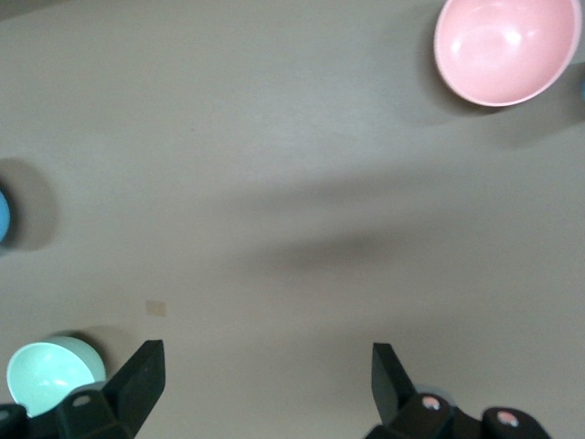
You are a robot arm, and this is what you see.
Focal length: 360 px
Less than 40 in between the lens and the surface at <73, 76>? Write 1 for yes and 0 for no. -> 1
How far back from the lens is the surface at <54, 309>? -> Looks like 53.6 cm.
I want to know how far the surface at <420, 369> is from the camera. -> I'd say 49.0 cm.
